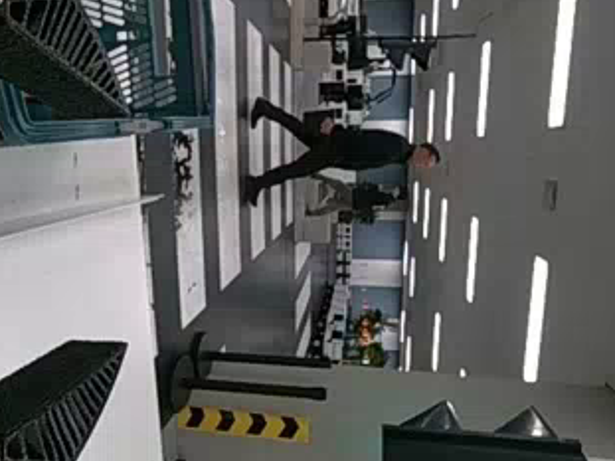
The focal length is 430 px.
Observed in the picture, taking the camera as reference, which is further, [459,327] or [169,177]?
[459,327]

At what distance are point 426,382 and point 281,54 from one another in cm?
420.6

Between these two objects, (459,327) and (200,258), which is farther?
(459,327)

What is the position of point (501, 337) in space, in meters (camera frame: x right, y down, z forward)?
(2.185, 1.213, 4.982)

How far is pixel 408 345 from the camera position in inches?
463.70

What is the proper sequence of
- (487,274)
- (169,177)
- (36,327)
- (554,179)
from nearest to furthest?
1. (36,327)
2. (169,177)
3. (554,179)
4. (487,274)

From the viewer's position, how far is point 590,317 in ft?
10.353

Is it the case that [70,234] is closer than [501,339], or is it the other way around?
[70,234]

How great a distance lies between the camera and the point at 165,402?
235.3cm

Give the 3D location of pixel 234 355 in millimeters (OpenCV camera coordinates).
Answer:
(-493, 836, 2846)

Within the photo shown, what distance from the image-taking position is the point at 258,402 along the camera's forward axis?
2642mm

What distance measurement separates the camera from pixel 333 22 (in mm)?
6683

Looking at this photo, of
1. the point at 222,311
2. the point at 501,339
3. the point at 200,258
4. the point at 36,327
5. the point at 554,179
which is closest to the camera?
the point at 36,327

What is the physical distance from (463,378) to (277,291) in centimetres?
290.2

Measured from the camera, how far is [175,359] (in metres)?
2.484

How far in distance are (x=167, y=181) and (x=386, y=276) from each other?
35.824ft

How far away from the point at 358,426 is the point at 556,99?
3.155 m

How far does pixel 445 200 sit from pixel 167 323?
7101mm

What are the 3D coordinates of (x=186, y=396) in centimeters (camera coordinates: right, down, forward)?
(-73.3, 101.0, 255.5)

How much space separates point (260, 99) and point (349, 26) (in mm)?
5036

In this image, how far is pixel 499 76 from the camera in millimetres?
5439

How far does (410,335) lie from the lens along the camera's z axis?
11890 millimetres

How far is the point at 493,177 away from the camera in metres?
5.539
